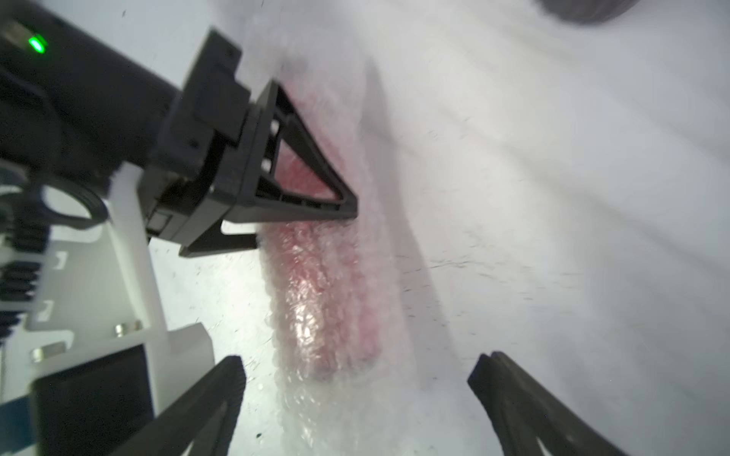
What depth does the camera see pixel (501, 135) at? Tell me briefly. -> Somewhere near 22.0 centimeters.
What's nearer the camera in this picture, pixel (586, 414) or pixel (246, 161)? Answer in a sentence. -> It looks like pixel (246, 161) is nearer.
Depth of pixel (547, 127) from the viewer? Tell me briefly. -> 21.9 centimeters from the camera.
